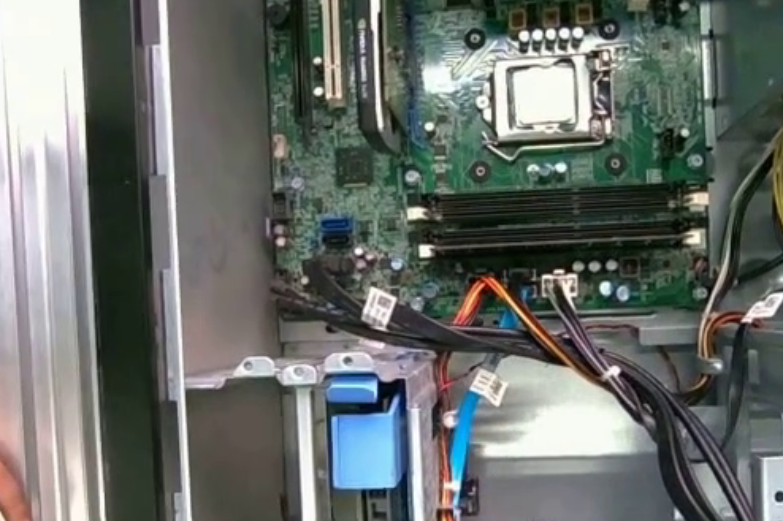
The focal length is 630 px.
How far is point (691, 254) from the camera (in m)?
0.348
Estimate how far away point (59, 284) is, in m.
0.392
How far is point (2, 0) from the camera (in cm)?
39.2
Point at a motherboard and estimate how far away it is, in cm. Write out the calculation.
Position in the image: (485, 97)
Endpoints: (271, 125), (704, 125)
Size in the image = 704 - 271 = 433 px
Physical size ~ 24.5 cm
Distance = focal length * physical size / size in the image = 630 * 24.5 / 433 = 35.6 cm
